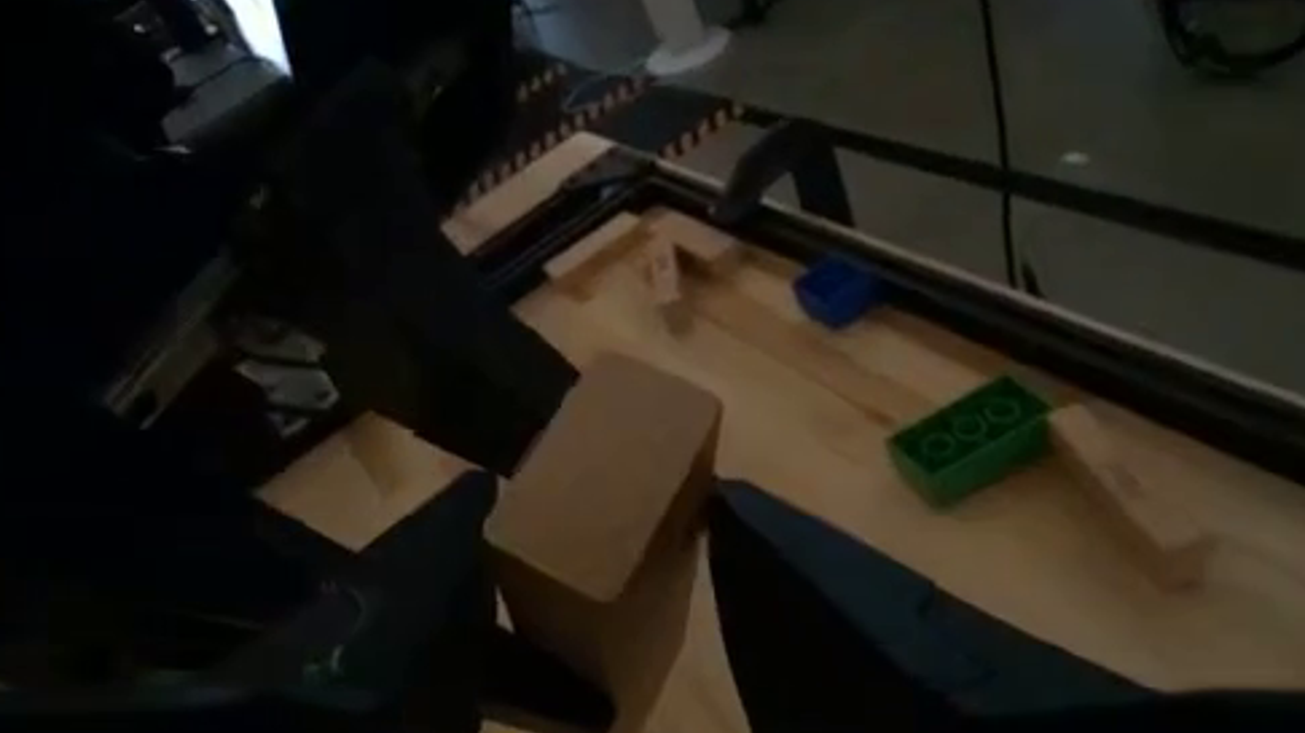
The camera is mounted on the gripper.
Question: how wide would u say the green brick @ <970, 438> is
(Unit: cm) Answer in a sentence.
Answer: I'd estimate 4.0 centimetres.

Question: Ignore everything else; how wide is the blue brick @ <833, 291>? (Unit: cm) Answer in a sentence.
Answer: That'd be about 4.0 centimetres.

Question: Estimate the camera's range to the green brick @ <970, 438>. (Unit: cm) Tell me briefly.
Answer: About 37.3 centimetres.

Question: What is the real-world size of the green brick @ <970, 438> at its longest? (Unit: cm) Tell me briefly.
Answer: 6.8 centimetres end to end.

